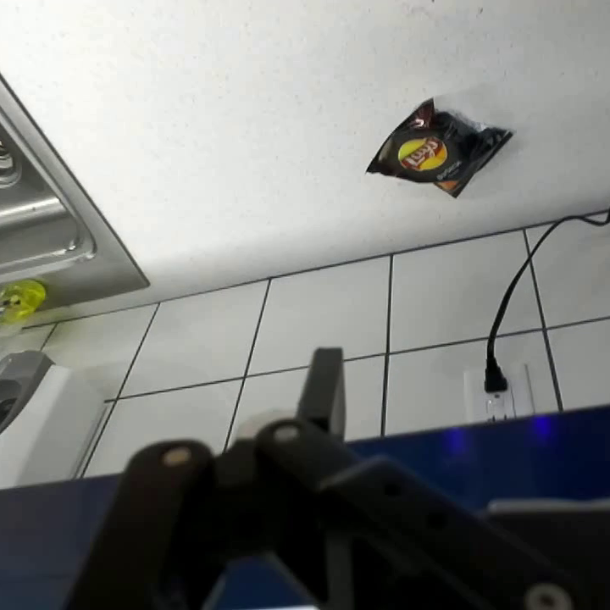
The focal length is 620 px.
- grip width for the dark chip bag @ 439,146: 9.4 cm.
